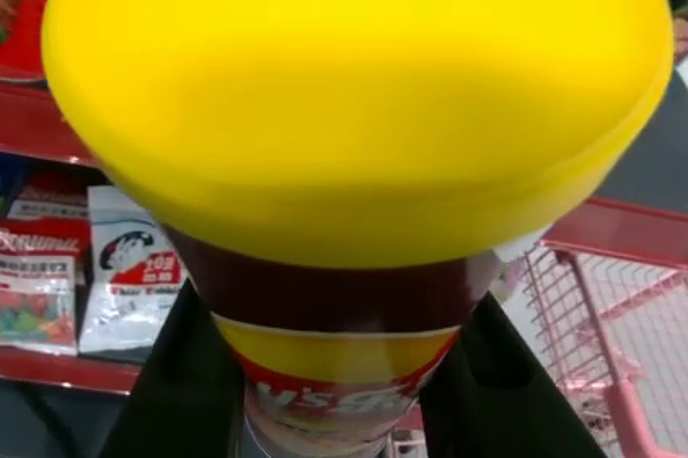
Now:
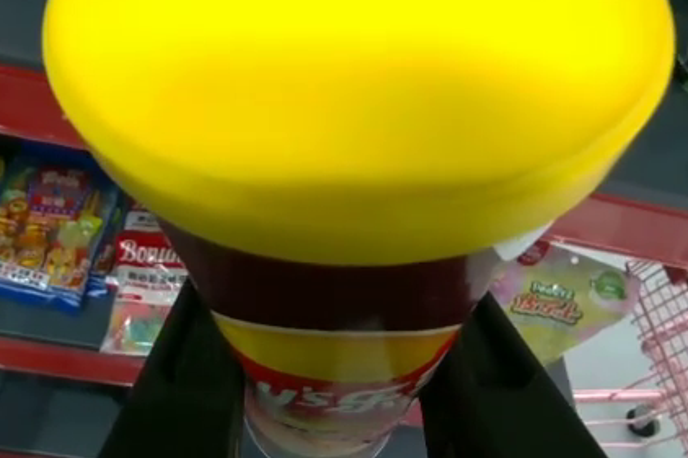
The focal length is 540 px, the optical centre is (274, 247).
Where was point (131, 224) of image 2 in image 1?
[13, 213]
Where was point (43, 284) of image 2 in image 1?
out of view
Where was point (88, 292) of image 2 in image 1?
out of view
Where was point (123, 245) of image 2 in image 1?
out of view
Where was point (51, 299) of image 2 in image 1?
out of view
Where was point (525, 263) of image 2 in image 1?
hidden
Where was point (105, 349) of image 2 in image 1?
out of view
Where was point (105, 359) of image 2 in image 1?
out of view
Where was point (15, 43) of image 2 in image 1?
out of view
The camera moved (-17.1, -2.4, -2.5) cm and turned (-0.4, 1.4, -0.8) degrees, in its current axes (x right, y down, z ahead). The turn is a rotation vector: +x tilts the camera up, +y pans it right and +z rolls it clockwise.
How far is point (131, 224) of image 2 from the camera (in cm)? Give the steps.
Same point in image 1: (13, 213)
Lens distortion: small
Corrected for the turn = (13, 213) rotated by (0.4, -1.4, 0.8) degrees = (-3, 205)
Disparity in x = -3 − 131 = -134 px
Pixels from centre = -3 − 274 = -277 px
Depth = (focal length × move right − pixels from centre × move ahead) ÷ disparity = (540 × (-17.1) − (-277) × (-2.5)) ÷ (-134) = (-9234 − 692.5) ÷ (-134) = -9926.5 ÷ (-134) = 74.1 cm
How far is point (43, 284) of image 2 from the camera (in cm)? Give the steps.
Same point in image 1: out of view, so can't triangulate
Depth by eye ≈ 64.5 cm
